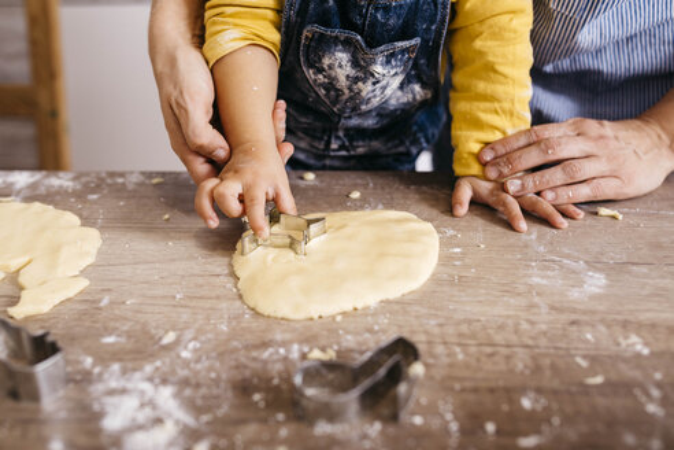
Query: farther from camera: pixel x=636, y=321 or the denim pocket located at x=352, y=67?
[A] pixel x=636, y=321 [B] the denim pocket located at x=352, y=67
Result: [B]
Query: How far does the camera sit from the rolled dough located at x=340, y=265?
[A] 0.32 m [B] 0.64 m
Result: [B]
Query: Determine whether the metal cookie cutter located at x=359, y=384 is positioned at a distance of less than 0.42 m from the camera.
[A] Yes [B] No
Result: [B]
Query: Please verify whether the lens is less than 1 m from pixel x=192, y=310.
[A] No [B] Yes
Result: [B]
Query: Tell me the distance from the viewpoint to pixel x=540, y=323.
[A] 0.58 m [B] 1.12 m
Result: [A]
